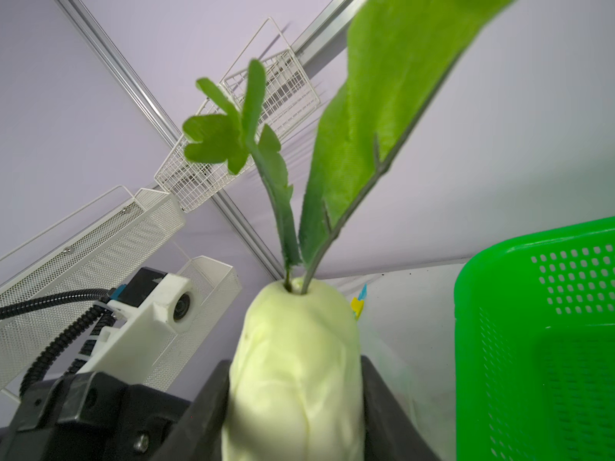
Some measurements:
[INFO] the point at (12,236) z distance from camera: 15.5 inches.
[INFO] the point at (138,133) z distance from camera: 22.1 inches.
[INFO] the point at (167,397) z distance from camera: 5.4 inches.
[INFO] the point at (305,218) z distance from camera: 3.1 inches.
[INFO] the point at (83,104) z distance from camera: 19.6 inches.
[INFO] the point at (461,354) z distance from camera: 9.2 inches.
